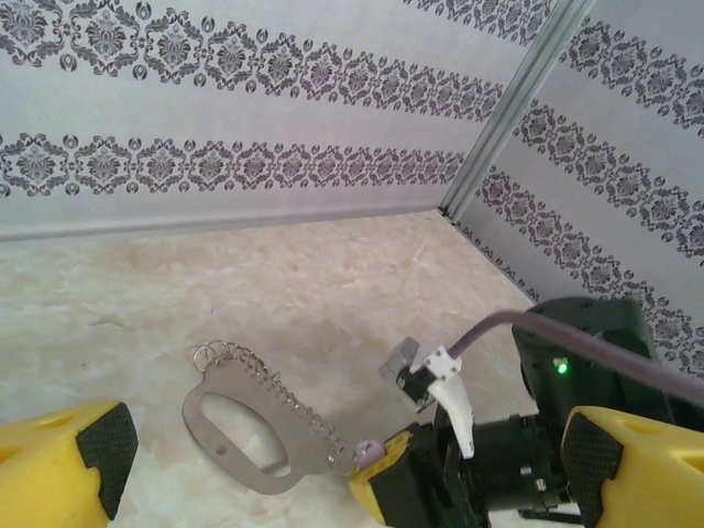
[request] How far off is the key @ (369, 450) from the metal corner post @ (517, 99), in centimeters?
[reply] 66.5 cm
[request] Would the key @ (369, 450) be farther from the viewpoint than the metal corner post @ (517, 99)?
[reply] no
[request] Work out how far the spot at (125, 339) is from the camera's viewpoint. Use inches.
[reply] 15.6 in
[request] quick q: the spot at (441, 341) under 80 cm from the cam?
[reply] yes
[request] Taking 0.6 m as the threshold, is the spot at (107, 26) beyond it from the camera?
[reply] no
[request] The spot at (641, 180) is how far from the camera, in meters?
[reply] 0.635 m
